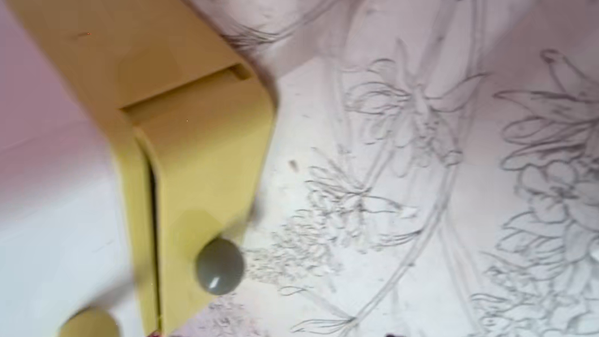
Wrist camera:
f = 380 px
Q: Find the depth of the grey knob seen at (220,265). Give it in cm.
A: 20.6cm
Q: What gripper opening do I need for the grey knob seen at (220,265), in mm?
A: 28mm
